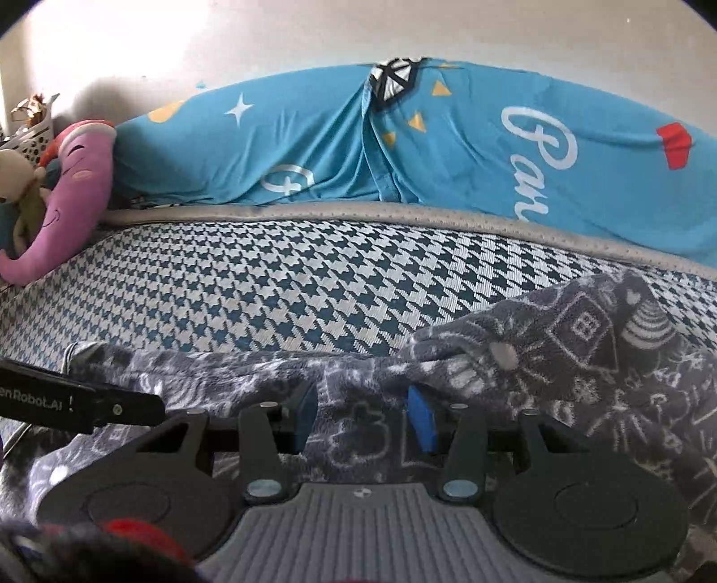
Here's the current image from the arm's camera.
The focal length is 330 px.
**Question:** I need to know: is pixel (403, 142) nearer the camera than pixel (130, 167) is? Return a boolean.
**Answer:** true

**Question:** How far from the camera would you say pixel (131, 222) is? Answer in a sentence.
**Answer:** The camera is separated from pixel (131, 222) by 429 millimeters.

**Question:** Measure how far pixel (403, 142) and pixel (611, 249) are from each other. Answer in a sentence.
**Answer:** The estimated distance from pixel (611, 249) to pixel (403, 142) is 247 millimeters.

**Question:** What is the distance between pixel (208, 66) and pixel (270, 193), measured point to point? Answer in a sentence.
**Answer:** The real-world distance between pixel (208, 66) and pixel (270, 193) is approximately 292 millimeters.

